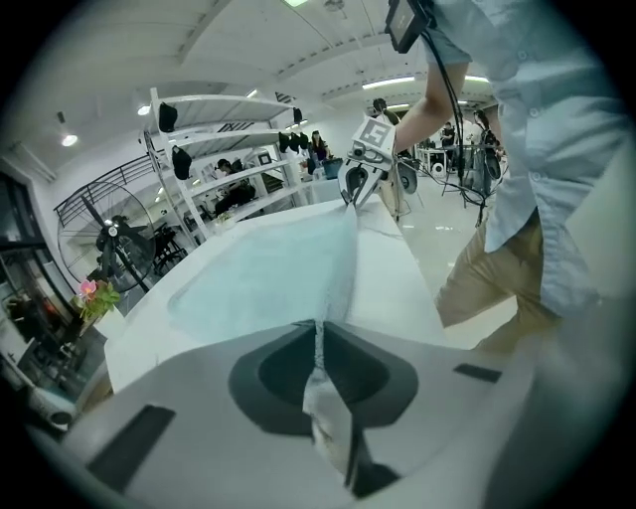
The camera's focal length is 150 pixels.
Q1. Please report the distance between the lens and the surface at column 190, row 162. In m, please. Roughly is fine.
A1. 0.82 m.

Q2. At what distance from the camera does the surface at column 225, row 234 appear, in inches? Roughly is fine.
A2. 22 in.

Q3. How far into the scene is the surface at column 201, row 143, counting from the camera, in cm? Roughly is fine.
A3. 96 cm.

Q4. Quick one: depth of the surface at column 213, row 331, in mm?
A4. 151 mm.

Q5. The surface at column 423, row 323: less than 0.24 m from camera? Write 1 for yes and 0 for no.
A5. 1

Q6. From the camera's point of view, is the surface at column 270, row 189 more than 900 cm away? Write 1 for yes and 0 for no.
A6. 0

